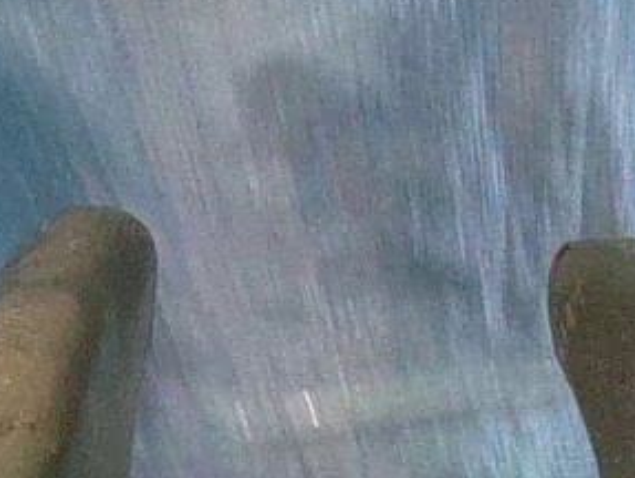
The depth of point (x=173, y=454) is 12.9 inches.
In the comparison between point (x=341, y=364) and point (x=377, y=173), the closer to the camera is point (x=377, y=173).
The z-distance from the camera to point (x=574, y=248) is 4.0 inches.
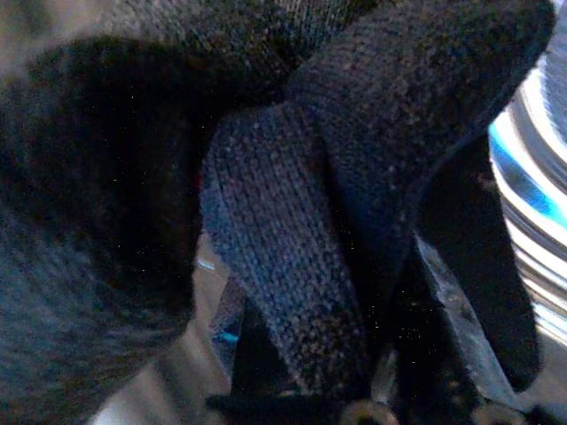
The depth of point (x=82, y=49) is 1.9 inches.
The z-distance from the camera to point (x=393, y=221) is 2.0 inches.
